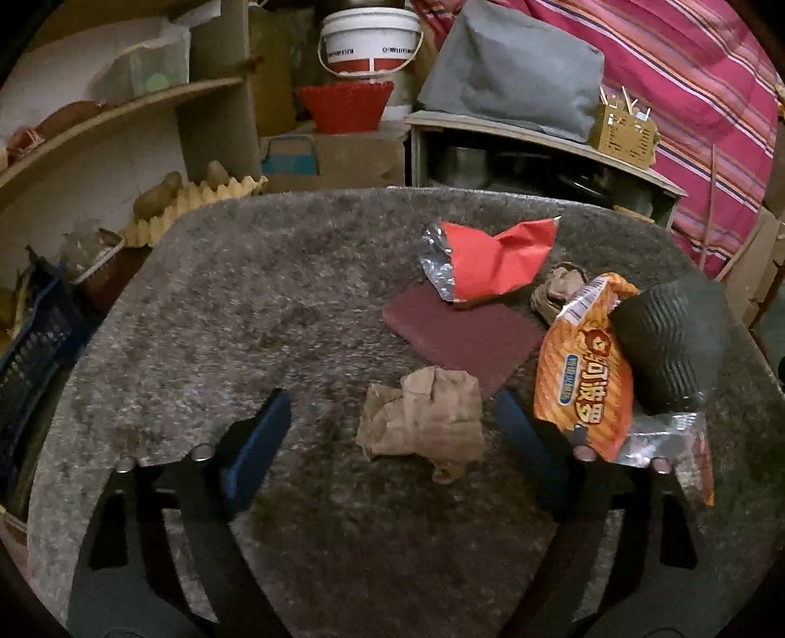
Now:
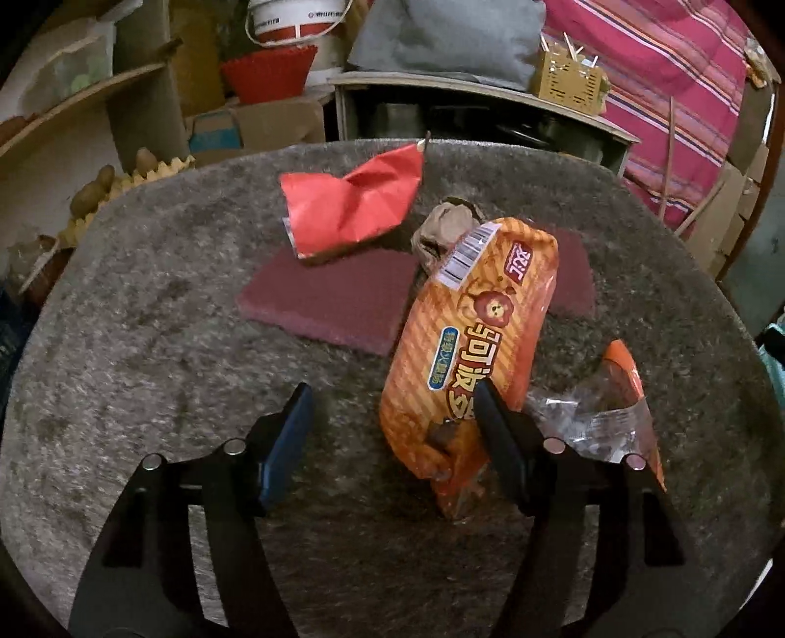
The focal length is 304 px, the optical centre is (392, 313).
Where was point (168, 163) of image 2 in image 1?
[240, 180]
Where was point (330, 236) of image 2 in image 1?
[482, 286]
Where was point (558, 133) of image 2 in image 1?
[612, 184]
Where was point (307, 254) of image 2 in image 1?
[461, 300]
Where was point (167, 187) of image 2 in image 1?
[264, 206]
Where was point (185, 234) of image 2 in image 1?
[299, 260]
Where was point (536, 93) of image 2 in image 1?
[596, 146]
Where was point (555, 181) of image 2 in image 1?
[624, 243]
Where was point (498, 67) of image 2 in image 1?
[561, 118]
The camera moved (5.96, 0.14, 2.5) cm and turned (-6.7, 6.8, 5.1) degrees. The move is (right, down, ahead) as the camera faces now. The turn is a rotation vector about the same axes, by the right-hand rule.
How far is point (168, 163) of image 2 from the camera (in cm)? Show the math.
Same point in image 1: (240, 180)
Lens distortion: too large to triangulate
Depth ≈ 50.8 cm
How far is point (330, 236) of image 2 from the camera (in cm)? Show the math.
Same point in image 1: (482, 286)
Lens distortion: small
With the camera's turn undone = (482, 286) rotated by (6.7, -6.8, -5.1) degrees = (441, 245)
Parallax in x = 441 − 330 = 111 px
Pixels from centre = 441 − 392 = 49 px
Depth = (focal length × move right − pixels from centre × move ahead) / parallax = (304 × 5.96 − 49 × 2.5) / 111 = (1811.84 − 122.5) / 111 = 1689.34 / 111 = 15.2 cm
